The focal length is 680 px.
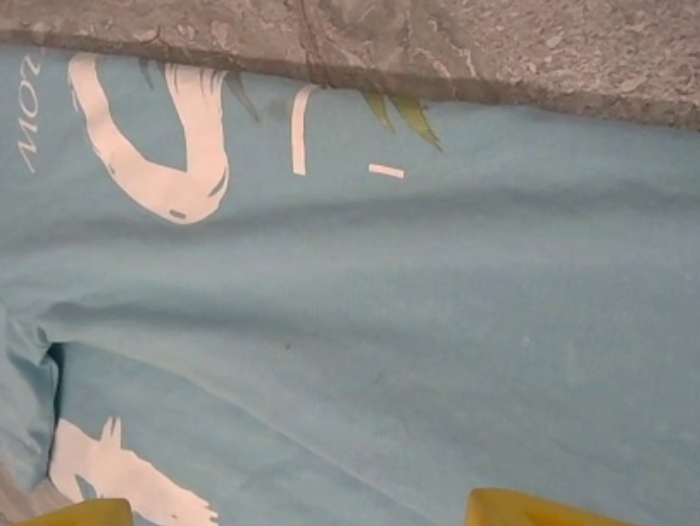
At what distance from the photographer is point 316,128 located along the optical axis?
0.223 metres

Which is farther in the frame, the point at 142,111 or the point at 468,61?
the point at 142,111

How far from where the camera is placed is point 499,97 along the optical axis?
0.615 feet

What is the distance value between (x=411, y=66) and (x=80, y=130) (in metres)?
0.160

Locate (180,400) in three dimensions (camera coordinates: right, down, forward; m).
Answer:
(-0.072, 0.059, 0.280)

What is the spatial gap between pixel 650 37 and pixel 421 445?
13.0cm

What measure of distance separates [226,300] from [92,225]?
87 mm

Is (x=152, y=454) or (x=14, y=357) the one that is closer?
(x=152, y=454)

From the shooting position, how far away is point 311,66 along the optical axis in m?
0.222

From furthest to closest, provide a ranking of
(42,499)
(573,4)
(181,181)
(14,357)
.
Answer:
1. (42,499)
2. (14,357)
3. (181,181)
4. (573,4)

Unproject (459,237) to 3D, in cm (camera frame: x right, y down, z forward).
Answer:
(3.1, -0.7, 19.8)

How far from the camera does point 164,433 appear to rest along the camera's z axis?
11.36 inches

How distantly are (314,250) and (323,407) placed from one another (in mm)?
55

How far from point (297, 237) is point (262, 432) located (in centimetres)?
7.8

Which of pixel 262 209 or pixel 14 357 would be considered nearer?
pixel 262 209

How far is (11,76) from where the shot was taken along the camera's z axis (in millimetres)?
308

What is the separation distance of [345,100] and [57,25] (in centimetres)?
17.0

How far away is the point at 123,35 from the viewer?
0.276 metres

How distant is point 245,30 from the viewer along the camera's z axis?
0.237 metres

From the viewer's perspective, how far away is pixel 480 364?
0.652ft

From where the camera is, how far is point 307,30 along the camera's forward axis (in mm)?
221

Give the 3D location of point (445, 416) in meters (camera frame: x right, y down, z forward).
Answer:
(0.029, 0.047, 0.207)

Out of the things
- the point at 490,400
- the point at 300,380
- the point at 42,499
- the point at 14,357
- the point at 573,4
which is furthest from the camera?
the point at 42,499
